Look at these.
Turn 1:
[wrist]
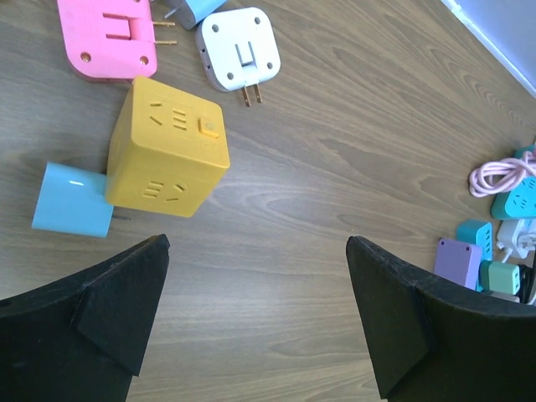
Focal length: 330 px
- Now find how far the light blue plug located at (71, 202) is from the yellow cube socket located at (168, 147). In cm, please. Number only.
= 7.7
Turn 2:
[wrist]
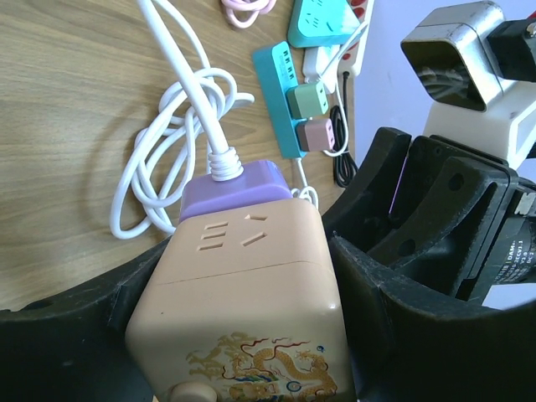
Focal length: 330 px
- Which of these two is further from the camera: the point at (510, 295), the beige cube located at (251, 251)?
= point at (510, 295)
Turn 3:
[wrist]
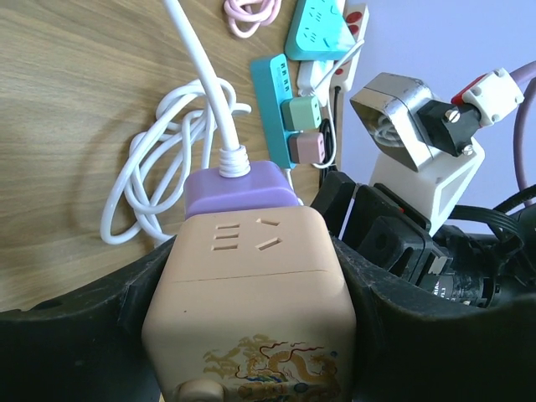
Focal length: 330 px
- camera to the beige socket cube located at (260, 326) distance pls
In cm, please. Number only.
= 8.0
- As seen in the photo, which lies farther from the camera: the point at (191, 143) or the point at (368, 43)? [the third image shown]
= point at (368, 43)
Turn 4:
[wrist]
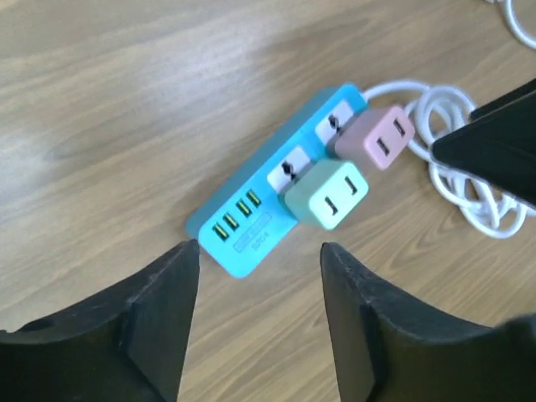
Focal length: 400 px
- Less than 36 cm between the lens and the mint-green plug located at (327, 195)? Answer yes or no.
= yes
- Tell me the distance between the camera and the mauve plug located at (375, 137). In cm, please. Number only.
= 24.4
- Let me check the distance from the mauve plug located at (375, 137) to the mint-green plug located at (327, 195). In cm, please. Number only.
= 4.9
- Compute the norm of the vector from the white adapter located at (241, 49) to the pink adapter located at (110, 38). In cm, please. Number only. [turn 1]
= 9.7
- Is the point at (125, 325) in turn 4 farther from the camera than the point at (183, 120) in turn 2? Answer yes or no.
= no
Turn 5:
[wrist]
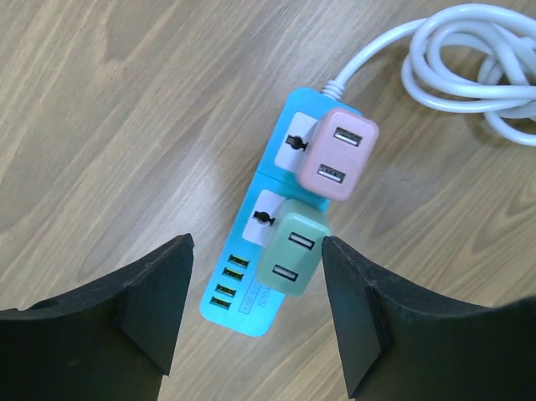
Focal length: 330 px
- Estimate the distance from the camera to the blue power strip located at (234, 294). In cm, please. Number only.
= 21.0
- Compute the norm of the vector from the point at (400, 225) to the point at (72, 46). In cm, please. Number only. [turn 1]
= 39.5
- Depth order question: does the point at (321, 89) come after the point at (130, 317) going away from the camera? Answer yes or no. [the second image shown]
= yes
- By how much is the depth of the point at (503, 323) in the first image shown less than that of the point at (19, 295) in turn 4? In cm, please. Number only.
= 18.9
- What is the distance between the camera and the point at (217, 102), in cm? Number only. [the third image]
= 13.7
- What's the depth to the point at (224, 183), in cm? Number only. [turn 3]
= 13.8
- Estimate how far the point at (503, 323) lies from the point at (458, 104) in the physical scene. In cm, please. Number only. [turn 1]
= 51.3
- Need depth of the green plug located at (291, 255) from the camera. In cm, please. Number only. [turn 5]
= 15.5
